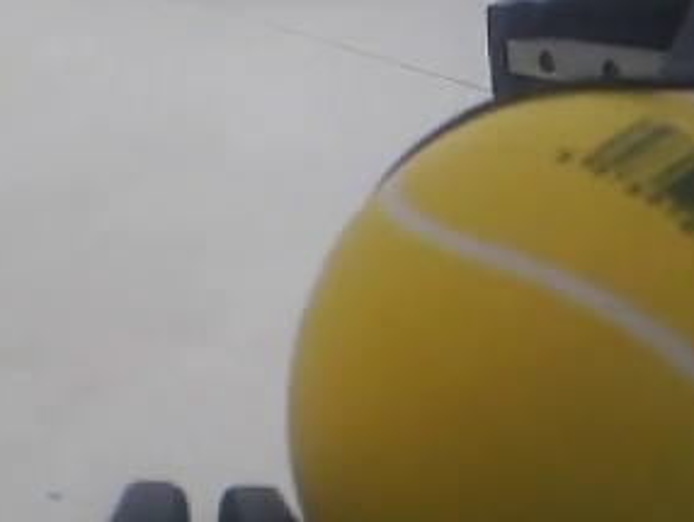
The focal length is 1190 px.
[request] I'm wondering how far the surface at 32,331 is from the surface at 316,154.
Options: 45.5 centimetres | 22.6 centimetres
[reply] 22.6 centimetres
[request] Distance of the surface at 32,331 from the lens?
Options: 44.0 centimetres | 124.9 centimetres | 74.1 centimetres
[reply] 44.0 centimetres
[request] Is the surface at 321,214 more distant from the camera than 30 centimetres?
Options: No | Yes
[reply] Yes
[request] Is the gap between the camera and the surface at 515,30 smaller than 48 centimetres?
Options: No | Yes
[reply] Yes
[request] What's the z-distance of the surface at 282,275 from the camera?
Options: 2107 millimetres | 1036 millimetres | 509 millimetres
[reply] 509 millimetres
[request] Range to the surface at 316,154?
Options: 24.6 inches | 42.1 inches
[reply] 24.6 inches
